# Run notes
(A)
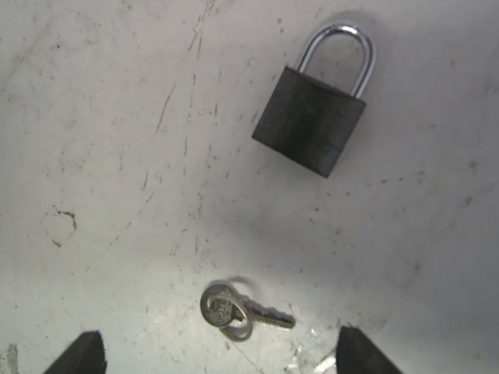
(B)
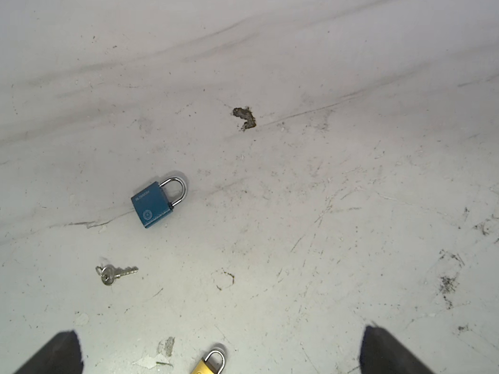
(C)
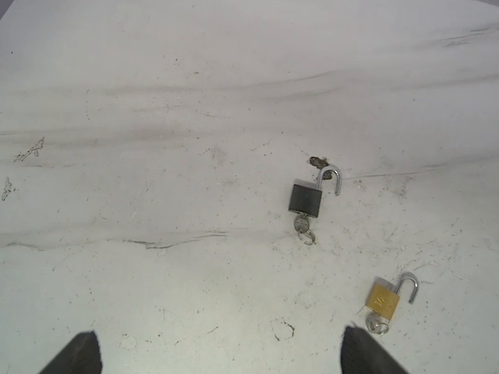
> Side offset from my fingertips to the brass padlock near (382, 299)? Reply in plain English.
0.167 meters to the right.
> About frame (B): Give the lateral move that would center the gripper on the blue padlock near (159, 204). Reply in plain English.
It comes to 0.060 meters to the left.
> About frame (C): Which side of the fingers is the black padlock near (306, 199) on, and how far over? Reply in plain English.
0.103 meters to the right, approximately.
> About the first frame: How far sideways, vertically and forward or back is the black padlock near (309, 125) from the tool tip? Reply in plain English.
Shift 0.034 meters to the right, 0.048 meters up and 0.045 meters forward.
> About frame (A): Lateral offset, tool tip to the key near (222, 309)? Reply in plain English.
Roughly 0.004 meters to the right for the key near (222, 309).
